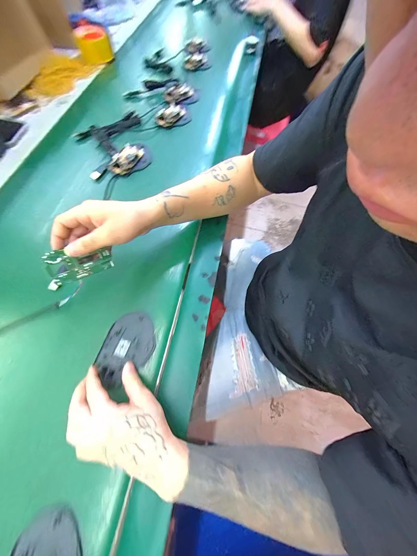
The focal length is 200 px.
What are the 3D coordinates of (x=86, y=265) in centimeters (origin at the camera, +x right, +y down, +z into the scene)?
(-17.2, -1.8, 28.2)

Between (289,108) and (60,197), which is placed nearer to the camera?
(60,197)

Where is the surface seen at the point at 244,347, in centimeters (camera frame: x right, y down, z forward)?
(8.5, 16.4, 47.2)

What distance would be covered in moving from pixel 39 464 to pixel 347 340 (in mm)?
391

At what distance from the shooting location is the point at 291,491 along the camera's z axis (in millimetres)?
216

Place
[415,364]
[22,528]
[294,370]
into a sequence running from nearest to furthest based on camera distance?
[415,364]
[22,528]
[294,370]

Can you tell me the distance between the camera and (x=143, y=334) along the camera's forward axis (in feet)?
1.041

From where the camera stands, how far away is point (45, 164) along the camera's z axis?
423 mm

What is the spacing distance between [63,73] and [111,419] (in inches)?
35.10

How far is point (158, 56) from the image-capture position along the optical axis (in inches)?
25.55

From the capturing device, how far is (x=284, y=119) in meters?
1.120

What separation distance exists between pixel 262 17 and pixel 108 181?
1.129 meters

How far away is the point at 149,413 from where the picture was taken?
0.757ft

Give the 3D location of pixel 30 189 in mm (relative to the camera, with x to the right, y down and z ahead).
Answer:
(-360, -179, 404)

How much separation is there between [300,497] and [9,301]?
0.490 m

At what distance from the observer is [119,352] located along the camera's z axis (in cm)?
30.1

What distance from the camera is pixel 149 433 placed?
0.217 meters

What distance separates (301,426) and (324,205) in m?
1.163

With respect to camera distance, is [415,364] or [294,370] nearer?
[415,364]

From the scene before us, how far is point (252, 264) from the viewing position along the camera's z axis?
53.7 cm

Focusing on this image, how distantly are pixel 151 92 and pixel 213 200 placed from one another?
487mm

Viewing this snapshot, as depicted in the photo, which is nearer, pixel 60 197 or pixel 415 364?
pixel 415 364

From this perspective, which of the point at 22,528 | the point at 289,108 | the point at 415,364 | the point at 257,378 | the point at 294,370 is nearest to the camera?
the point at 415,364
